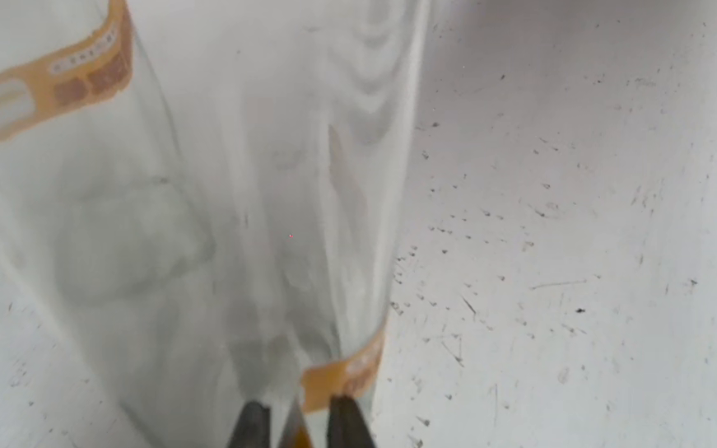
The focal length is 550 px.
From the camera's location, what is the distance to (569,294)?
22.2cm

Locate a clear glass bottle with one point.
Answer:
(323, 49)

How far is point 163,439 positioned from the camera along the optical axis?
0.657 ft

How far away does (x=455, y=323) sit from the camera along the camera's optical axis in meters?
0.218

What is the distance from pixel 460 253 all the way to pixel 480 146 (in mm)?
54

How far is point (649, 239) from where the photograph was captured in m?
0.233

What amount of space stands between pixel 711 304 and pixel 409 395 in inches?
4.38

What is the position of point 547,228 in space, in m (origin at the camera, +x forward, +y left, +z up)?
(0.236, -0.074, 0.001)

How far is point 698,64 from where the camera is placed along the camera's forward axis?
0.914 ft

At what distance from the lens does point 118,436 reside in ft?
0.659

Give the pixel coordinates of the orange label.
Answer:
[346,376]

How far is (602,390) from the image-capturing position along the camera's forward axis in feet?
0.675

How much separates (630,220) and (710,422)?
0.069 metres

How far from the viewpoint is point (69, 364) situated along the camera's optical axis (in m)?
0.214

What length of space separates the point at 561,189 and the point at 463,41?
0.096m

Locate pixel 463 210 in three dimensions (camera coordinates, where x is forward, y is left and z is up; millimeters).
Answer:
(242, -42, 7)
